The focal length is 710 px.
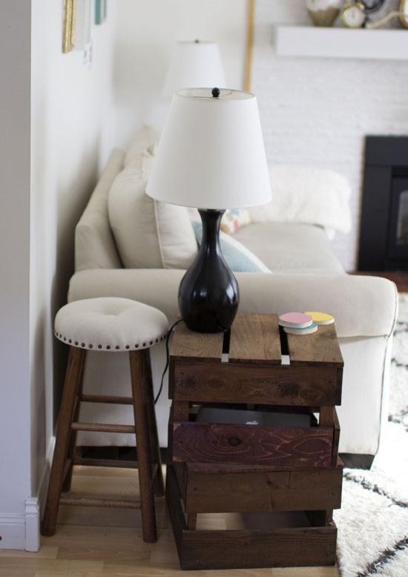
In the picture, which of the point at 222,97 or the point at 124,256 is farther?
the point at 124,256

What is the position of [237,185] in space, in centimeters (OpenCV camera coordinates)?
(9, -27, 185)

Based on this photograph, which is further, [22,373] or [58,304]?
[58,304]

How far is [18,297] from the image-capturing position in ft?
6.21

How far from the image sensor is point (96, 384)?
2.36 metres

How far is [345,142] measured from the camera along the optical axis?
15.9 feet

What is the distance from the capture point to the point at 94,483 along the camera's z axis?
237cm

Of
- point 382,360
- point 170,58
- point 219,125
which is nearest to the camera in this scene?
point 219,125

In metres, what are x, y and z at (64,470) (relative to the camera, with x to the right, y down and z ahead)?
(-0.41, 0.53, 2.07)

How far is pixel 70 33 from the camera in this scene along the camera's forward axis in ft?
8.04

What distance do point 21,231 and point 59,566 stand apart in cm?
93

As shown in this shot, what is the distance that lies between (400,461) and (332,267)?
1.04 m

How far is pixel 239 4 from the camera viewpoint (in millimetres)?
4660

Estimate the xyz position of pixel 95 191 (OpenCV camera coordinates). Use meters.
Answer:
(-0.44, -0.39, 2.91)

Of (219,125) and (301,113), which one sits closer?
(219,125)

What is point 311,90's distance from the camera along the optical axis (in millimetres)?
4773

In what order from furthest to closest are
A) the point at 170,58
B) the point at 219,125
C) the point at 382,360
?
the point at 170,58
the point at 382,360
the point at 219,125

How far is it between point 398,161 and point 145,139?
1996 millimetres

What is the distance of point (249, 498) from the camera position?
1955 mm

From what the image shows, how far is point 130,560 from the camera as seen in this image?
2.01 meters

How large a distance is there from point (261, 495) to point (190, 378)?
39 cm

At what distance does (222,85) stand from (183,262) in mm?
2424

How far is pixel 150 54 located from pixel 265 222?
5.01ft
